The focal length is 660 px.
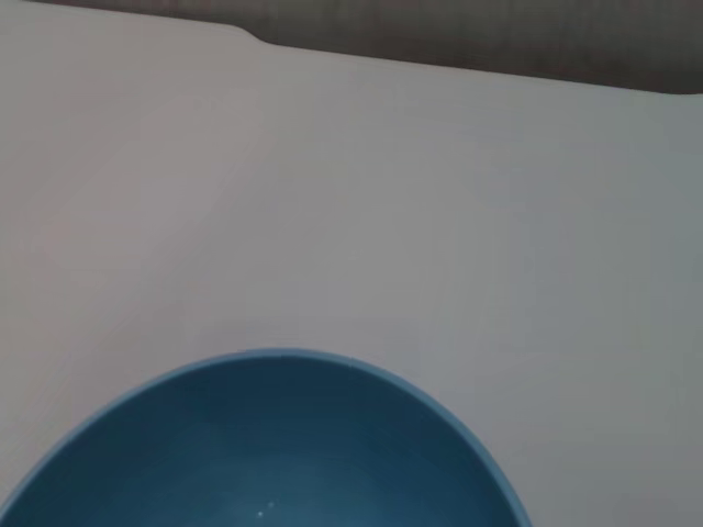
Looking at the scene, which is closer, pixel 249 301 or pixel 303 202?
pixel 249 301

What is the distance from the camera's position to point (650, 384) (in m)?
0.298

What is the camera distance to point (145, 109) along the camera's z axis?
0.497 meters

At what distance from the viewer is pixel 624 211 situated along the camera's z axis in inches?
15.12

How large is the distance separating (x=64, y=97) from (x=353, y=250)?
0.292 metres

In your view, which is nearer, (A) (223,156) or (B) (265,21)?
(A) (223,156)

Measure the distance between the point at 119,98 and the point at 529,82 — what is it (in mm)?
308

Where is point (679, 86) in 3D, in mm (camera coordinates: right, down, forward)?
(232, -130, 487)

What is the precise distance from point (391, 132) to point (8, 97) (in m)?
0.304

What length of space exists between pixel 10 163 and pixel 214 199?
6.08 inches

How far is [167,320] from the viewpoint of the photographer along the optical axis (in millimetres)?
341

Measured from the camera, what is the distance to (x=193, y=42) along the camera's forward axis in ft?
1.878

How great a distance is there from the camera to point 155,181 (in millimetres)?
429

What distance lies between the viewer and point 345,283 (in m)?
0.354

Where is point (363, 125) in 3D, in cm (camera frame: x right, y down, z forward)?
(0.3, -9.8, 46.5)

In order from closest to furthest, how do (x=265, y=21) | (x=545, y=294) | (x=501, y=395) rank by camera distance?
(x=501, y=395)
(x=545, y=294)
(x=265, y=21)

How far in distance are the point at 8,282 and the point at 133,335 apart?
3.53 inches

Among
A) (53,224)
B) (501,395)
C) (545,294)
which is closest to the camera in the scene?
(501,395)

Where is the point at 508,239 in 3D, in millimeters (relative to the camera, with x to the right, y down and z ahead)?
(83, -14, 372)

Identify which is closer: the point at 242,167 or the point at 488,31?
the point at 242,167

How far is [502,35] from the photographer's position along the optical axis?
51.0 centimetres

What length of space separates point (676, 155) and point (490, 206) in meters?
0.127

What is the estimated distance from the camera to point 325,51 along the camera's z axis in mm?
584
